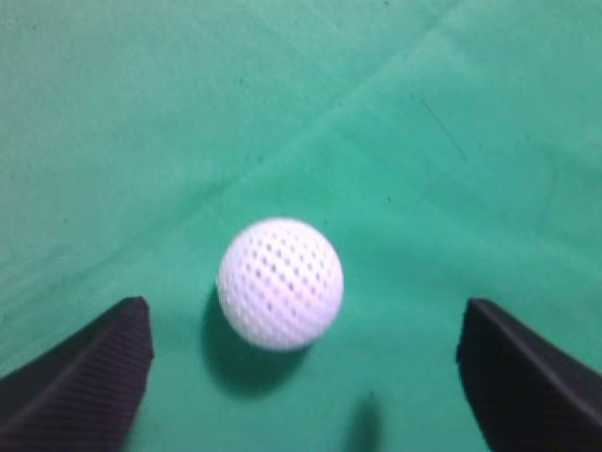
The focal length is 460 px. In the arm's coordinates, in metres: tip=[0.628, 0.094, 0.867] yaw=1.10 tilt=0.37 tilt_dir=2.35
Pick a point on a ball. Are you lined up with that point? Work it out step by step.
Ball: pixel (280, 283)
Spot straight below the gripper: (304, 321)
Offset right in the image ≈ -0.007 m
Offset up in the image ≈ 0.011 m
Image right, in the arm's axes = (cos(yaw), sin(yaw)) = (cos(1.10), sin(1.10)) = (0.454, 0.891)
Image up, in the arm's axes = (-sin(yaw), cos(yaw)) = (-0.891, 0.454)
Move = offset right · image right + offset up · image up = -0.007 · (0.454, 0.891) + 0.011 · (-0.891, 0.454) = (-0.013, -0.001) m
New position = tip + move = (0.628, 0.094) + (-0.013, -0.001) = (0.615, 0.093) m
Distance to move = √((-0.013)² + (-0.001)²) = 0.013 m
Lined up (within 0.02 m)? 0.013 < 0.02, so yes
